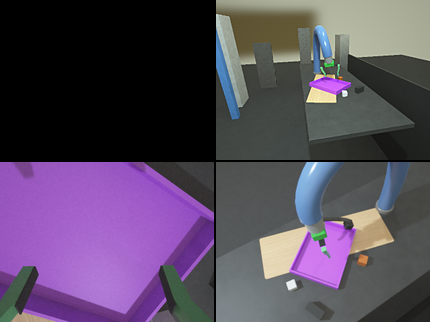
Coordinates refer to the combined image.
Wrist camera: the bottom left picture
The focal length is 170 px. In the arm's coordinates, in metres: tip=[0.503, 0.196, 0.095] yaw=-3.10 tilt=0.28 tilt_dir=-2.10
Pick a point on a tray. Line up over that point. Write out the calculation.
Tray: pixel (97, 237)
Going straight down, the gripper lands at: (91, 232)
Error right in the image ≈ 0.006 m
Error up in the image ≈ -0.007 m
Image right, in the arm's axes = (cos(yaw), sin(yaw)) = (cos(-3.10), sin(-3.10)) = (-0.999, -0.042)
Image up, in the arm's axes = (-sin(yaw), cos(yaw)) = (0.042, -0.999)
Move = error right * image right + error up * image up = 0.006 * (-0.999, -0.042) + (-0.007) * (0.042, -0.999) = (-0.006, 0.007) m
Target = tip + move = (0.503, 0.196) + (-0.006, 0.007) = (0.497, 0.203) m
Length of the move = sqrt((-0.006)^2 + 0.007^2) = 0.009 m
Lined up before the move (within 0.02 m)? 0.009 < 0.02, so yes
